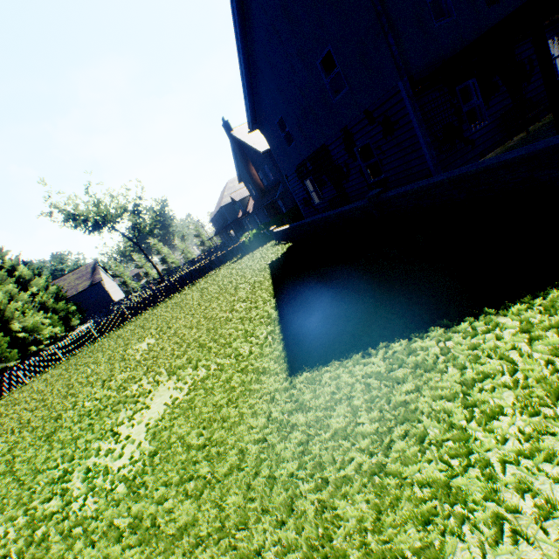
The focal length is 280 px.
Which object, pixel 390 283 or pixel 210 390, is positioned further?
pixel 390 283

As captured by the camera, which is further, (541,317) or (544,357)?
(541,317)

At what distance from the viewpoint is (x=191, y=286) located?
21078 millimetres

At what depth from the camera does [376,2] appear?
802 cm

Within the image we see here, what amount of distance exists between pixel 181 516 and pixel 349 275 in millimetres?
4822

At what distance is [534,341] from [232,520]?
301 centimetres

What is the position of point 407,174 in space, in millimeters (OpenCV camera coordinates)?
(4668, -3839, 10195)

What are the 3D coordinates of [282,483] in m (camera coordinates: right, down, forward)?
(0.03, 1.72, 2.36)

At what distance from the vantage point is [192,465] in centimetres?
317

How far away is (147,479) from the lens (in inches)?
131

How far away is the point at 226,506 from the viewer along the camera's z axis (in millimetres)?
2502

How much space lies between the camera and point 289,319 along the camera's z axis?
18.4 ft

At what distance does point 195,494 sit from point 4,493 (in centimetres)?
489

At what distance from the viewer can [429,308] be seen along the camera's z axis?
362 cm

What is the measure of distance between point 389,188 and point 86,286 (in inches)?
2256

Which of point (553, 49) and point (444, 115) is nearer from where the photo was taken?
point (444, 115)

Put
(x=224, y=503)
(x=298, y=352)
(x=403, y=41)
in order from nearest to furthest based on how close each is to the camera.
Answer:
(x=224, y=503)
(x=298, y=352)
(x=403, y=41)

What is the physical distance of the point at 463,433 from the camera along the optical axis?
2.02 m

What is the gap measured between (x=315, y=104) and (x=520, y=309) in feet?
40.3

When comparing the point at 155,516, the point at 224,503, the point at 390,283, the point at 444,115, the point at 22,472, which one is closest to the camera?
the point at 224,503

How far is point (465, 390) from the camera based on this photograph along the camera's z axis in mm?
2320

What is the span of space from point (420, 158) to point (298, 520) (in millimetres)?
10480

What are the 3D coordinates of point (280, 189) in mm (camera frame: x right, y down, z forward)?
(127, -8658, 27031)
